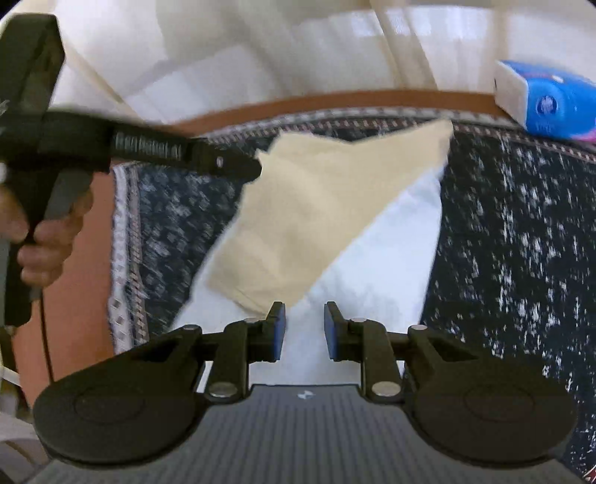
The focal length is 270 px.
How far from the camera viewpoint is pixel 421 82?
29.3 centimetres

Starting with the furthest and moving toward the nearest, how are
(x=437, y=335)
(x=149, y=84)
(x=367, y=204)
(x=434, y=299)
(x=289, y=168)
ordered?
(x=149, y=84), (x=289, y=168), (x=367, y=204), (x=434, y=299), (x=437, y=335)

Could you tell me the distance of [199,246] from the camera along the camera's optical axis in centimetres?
25.2

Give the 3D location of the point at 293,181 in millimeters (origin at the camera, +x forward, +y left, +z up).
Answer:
(231, 7, 55)

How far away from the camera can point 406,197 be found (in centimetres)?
17.8

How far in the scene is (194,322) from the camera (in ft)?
0.66

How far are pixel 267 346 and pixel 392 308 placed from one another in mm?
95

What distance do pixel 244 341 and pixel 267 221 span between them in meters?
0.15

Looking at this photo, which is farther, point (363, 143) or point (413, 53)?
point (413, 53)

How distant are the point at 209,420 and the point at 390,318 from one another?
12.8 centimetres

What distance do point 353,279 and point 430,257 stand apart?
5.2 cm

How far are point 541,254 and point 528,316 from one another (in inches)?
1.83

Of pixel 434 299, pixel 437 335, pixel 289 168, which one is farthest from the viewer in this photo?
pixel 289 168

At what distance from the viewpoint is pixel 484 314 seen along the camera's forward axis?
135 mm

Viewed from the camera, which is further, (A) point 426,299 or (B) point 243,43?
(B) point 243,43

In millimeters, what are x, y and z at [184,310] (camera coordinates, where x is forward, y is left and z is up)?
(213, 98, -53)

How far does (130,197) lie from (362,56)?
0.40 meters

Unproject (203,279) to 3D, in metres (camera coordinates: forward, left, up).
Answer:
(0.222, 0.083, -0.028)

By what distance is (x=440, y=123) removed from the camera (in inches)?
7.33

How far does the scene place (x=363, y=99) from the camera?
0.31 meters

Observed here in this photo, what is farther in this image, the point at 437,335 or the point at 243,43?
the point at 243,43

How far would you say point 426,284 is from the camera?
158mm

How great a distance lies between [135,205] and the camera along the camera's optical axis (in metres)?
0.35
